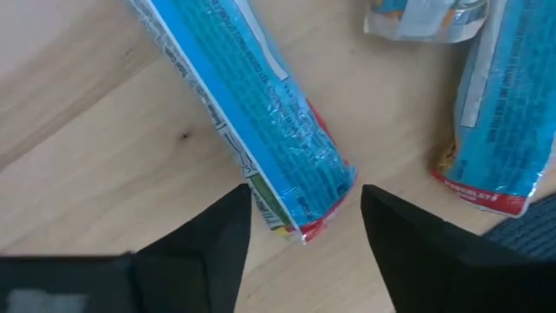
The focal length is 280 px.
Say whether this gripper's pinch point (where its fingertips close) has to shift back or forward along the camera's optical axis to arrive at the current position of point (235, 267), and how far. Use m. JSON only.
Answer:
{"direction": "back", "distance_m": 0.022}

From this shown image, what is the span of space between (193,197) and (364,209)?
0.222 feet

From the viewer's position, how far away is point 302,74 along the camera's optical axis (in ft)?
0.36

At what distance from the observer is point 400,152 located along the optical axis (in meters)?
0.12

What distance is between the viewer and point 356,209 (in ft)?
0.41

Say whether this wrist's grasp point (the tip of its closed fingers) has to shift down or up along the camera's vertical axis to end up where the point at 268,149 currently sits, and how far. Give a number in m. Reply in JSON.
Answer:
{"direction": "up", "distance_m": 0.021}

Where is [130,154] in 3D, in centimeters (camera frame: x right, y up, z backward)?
(-5.8, 0.1, -10.9)

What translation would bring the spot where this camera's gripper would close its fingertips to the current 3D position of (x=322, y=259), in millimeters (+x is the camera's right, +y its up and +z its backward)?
(10, -29, -19)

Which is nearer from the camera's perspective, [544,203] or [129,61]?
[129,61]

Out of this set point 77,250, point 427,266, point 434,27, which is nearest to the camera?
point 427,266

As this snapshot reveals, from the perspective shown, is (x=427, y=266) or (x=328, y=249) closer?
(x=427, y=266)

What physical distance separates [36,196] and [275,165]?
0.10 meters

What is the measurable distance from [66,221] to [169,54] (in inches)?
3.24

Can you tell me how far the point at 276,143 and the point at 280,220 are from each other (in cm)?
2.8

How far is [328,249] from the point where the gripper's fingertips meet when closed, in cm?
3.2

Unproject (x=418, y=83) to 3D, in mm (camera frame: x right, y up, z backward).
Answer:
(58, 30, -115)

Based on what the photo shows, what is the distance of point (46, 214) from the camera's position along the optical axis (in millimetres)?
111

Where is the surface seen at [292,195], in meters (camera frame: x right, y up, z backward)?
(0.005, -0.013, -0.094)

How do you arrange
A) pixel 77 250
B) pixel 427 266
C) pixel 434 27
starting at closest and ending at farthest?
pixel 427 266
pixel 434 27
pixel 77 250

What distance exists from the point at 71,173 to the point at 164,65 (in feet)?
0.18

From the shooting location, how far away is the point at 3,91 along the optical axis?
0.328ft

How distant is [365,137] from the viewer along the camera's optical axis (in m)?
0.12

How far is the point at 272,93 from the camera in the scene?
0.295 feet

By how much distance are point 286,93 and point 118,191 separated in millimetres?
78

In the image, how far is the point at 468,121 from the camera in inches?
4.10

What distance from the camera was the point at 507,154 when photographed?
0.10 meters
